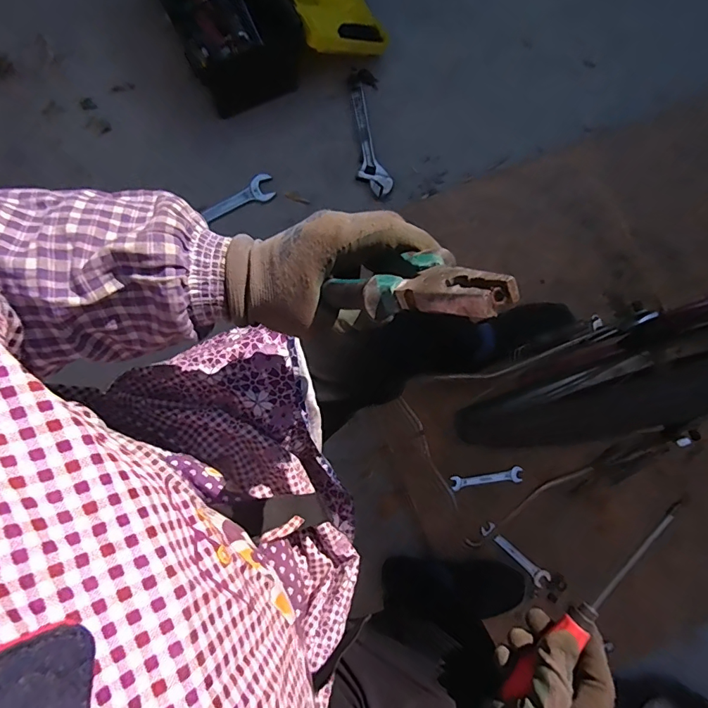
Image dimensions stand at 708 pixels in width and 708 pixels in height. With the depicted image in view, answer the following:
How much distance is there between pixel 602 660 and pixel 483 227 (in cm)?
79.1

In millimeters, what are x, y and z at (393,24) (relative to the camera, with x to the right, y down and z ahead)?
(93, -775, 1049)

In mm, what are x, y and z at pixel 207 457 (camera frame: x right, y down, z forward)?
(-144, 101, 439)

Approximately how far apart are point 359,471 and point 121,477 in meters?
0.752

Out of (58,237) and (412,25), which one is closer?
(58,237)

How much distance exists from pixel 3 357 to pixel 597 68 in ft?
4.361

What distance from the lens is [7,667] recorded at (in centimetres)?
9.7

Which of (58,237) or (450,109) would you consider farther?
(450,109)

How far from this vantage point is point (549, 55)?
105.6 cm

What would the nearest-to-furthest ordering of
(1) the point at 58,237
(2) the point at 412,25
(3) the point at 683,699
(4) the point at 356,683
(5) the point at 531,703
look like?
(1) the point at 58,237
(5) the point at 531,703
(4) the point at 356,683
(3) the point at 683,699
(2) the point at 412,25

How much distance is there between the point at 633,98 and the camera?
1.040 meters

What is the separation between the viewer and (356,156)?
3.244ft

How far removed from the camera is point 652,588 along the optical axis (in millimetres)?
907

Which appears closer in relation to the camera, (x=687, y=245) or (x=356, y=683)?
(x=356, y=683)

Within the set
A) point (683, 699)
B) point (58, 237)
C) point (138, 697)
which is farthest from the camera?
point (683, 699)

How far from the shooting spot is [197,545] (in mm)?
197

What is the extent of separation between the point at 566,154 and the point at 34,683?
3.907 feet

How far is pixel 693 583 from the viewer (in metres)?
0.895

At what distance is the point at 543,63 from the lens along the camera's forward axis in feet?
3.451

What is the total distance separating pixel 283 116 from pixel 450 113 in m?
0.379

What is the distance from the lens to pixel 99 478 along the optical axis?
0.160m

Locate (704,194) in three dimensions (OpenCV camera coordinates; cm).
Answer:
(78.6, -35.8, 100.3)

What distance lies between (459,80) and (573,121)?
27.8cm
